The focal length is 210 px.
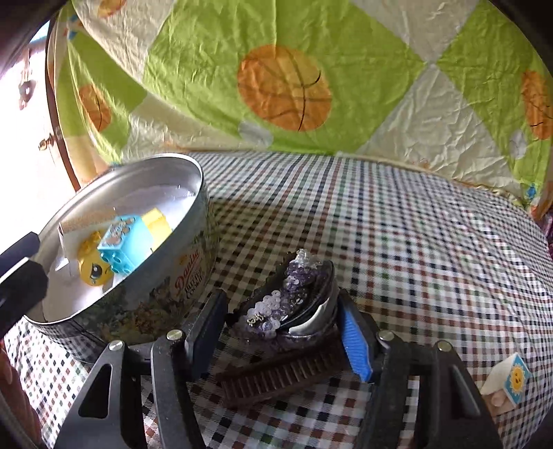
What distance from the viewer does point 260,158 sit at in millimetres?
374

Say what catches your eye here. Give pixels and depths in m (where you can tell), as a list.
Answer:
- round metal cookie tin [194, 256]: 0.149 m
- dark sequined hair comb [290, 301]: 0.108 m
- blue bear brick [123, 242]: 0.131 m
- yellow face brick [91, 266]

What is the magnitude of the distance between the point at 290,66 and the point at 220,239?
0.28 m

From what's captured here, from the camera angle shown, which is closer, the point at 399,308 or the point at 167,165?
the point at 399,308

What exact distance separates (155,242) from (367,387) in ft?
0.74

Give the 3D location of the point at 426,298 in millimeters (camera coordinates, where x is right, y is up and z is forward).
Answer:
(129, -53, 148)

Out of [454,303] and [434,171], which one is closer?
[454,303]

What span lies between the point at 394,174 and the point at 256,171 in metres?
0.23

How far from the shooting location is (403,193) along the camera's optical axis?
10.57 inches

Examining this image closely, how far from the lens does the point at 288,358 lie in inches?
4.23

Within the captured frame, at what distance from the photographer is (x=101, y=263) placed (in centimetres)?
15.8

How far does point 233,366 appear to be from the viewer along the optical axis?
0.398 feet

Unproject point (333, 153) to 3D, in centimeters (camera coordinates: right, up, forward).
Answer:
(10.0, 15.5, 35.9)

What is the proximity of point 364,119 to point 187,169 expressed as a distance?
0.28m

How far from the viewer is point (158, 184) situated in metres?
0.28

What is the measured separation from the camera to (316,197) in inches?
10.58

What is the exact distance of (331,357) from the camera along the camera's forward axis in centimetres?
10.6
